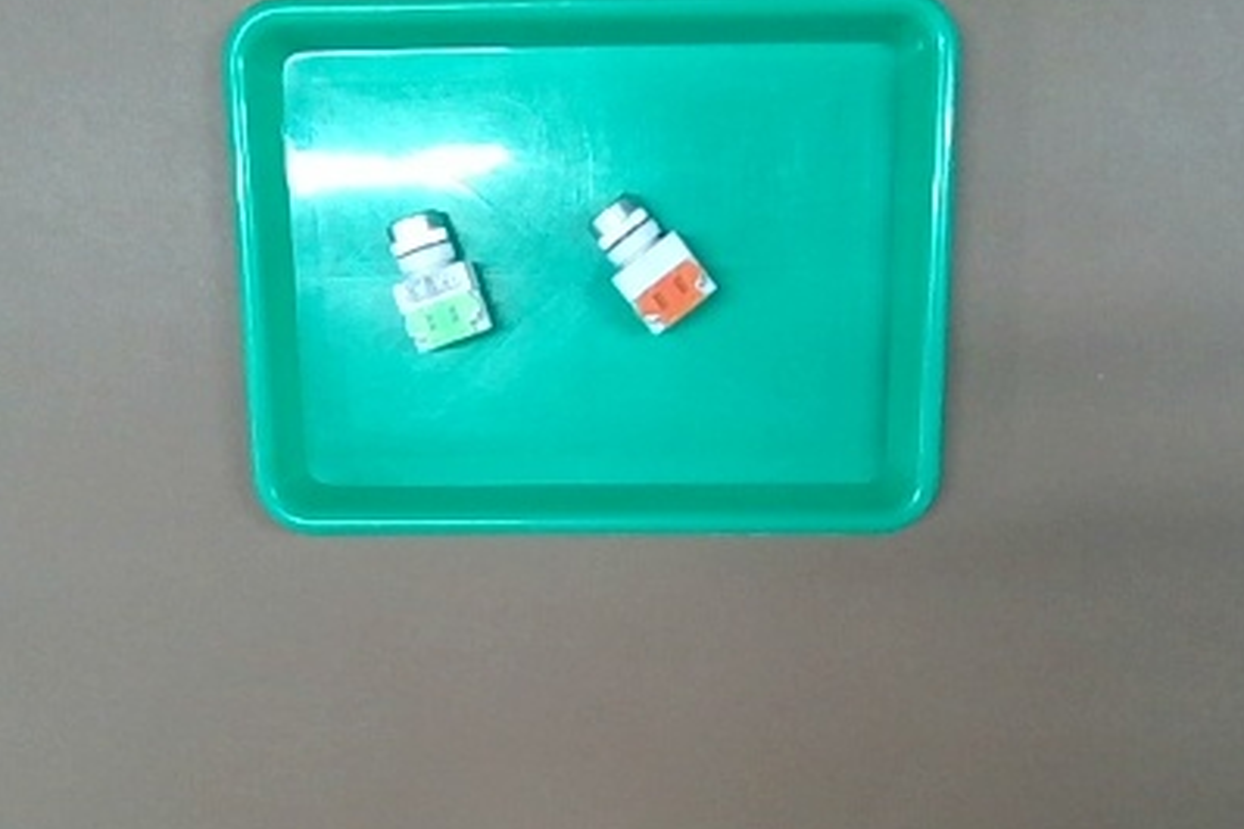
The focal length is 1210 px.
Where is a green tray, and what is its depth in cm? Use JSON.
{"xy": [777, 123], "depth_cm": 57.8}
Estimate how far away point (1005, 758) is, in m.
0.648
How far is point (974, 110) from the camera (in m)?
0.575
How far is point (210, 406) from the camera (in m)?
0.617
